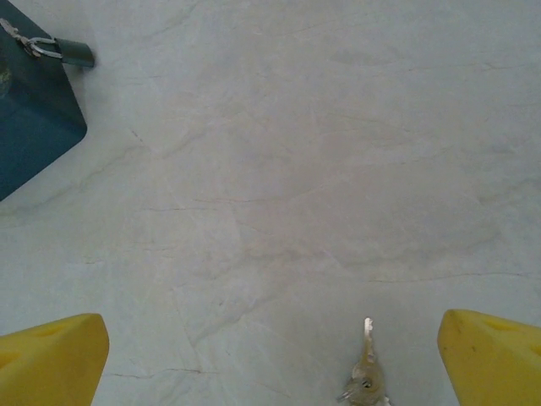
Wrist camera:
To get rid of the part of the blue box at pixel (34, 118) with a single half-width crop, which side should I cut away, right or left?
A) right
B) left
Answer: B)
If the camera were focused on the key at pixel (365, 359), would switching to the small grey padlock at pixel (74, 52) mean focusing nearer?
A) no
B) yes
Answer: A)
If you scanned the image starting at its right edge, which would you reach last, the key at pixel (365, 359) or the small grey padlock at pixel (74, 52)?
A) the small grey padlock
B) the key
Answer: A)
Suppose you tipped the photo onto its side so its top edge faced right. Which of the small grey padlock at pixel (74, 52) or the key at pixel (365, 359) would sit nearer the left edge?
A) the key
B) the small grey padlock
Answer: A)
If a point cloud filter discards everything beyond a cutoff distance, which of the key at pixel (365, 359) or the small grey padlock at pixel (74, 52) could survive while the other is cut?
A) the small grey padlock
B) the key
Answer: B)
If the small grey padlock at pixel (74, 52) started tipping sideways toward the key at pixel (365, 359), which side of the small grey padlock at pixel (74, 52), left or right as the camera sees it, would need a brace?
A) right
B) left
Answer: A)
